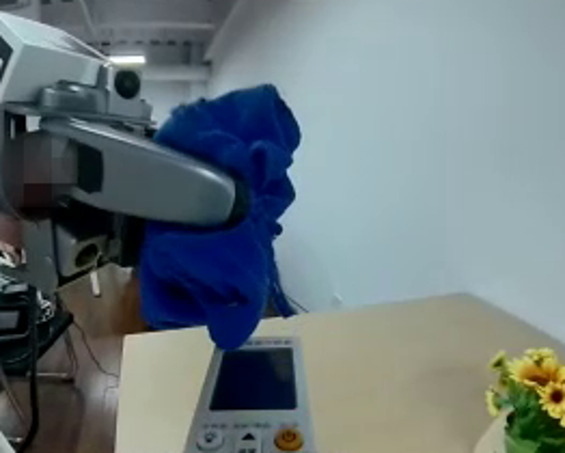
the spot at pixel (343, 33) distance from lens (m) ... 1.54
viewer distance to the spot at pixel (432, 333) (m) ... 0.68
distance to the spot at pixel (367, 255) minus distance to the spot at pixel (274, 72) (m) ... -0.89
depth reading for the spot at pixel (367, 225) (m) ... 1.43
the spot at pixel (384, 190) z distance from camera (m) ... 1.33
